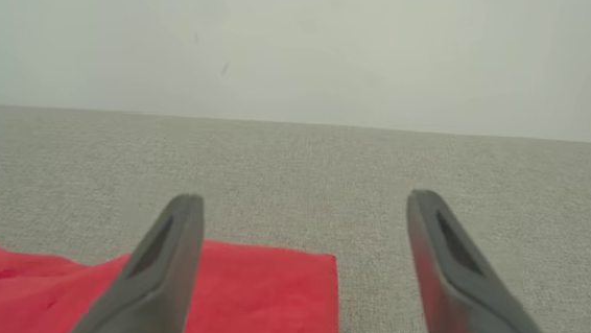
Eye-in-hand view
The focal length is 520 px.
(1) Taking depth into account, what's the distance between the spot at 5,288 and the spot at 229,150?
(1) 4.5 inches
(2) 1.2 inches
(3) 8.7 inches
(4) 2.3 inches
Solution: 3
(2) Which is more close to camera, the spot at 384,230 or the spot at 532,186?
(1) the spot at 384,230
(2) the spot at 532,186
Solution: 1
(3) what is distance of the spot at 369,299 to the camera
(1) 44.6 inches
(2) 93.0 inches
(3) 10.2 inches
(4) 21.4 inches
Solution: 3
(4) Has the spot at 229,150 got more than 20 inches of space between it and the camera?
(1) No
(2) Yes
Solution: 1
